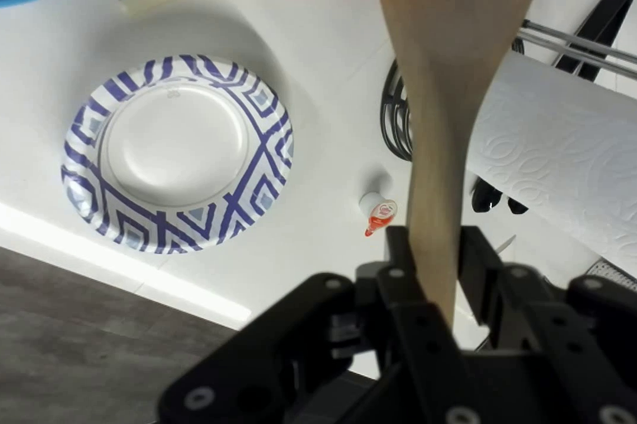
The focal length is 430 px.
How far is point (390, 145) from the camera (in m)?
0.439
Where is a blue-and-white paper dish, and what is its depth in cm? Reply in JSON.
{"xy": [178, 142], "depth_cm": 31.6}
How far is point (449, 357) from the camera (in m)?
0.085
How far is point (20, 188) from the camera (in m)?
0.278
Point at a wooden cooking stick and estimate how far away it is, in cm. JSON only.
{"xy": [452, 34], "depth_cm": 15.6}
